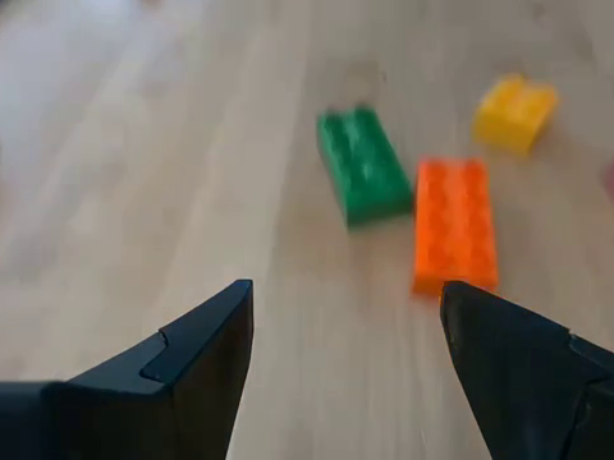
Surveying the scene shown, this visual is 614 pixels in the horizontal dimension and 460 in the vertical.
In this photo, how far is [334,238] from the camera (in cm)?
19.9

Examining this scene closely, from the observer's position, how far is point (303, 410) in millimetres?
154

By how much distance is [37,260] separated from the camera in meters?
0.204

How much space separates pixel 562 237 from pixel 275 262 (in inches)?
5.25

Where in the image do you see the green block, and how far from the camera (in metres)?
[363,161], 0.201 metres

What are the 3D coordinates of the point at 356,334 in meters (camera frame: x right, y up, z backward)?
(0.020, -0.043, -0.170)

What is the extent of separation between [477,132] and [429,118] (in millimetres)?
30

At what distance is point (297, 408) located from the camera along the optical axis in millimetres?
154

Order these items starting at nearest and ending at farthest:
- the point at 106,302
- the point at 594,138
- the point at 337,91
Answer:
the point at 106,302
the point at 594,138
the point at 337,91

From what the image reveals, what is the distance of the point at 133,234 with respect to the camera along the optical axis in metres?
0.209

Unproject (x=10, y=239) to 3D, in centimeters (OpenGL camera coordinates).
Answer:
(-15.3, -0.5, -21.4)

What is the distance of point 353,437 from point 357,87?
20.5 centimetres

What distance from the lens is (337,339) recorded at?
0.556 feet

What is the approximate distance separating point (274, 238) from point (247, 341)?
0.105 meters

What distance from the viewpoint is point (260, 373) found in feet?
0.535

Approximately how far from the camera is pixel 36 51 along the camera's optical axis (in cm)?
32.4

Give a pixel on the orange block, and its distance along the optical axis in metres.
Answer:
[457, 220], 0.176 metres

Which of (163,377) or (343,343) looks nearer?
(163,377)

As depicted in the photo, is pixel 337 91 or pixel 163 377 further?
pixel 337 91
